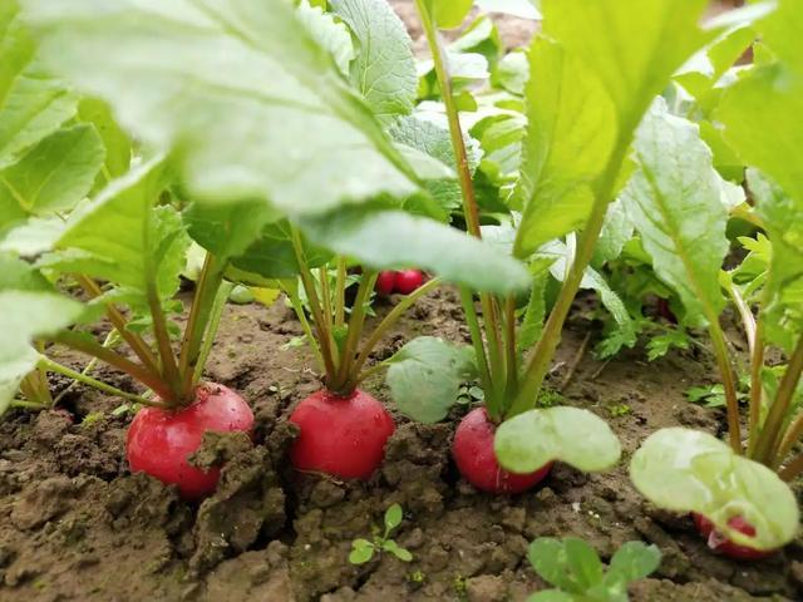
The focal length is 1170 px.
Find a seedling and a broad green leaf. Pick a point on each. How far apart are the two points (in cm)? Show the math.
Seedling: at (382, 542), depth ≈ 28.7 cm
Broad green leaf: at (418, 247), depth ≈ 21.4 cm
Gap across the image ≈ 6.9 cm
Depth gap = 28.7 - 21.4 = 7.3 cm
Distance = √(gap across the image² + depth gap²) = √(6.9² + 7.3²) = 10.0 cm
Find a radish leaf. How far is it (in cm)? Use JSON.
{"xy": [715, 485], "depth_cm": 25.2}
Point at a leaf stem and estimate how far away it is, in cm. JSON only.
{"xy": [314, 306], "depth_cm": 30.8}
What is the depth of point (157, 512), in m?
0.29
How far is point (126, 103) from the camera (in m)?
0.20
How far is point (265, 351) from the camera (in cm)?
38.5
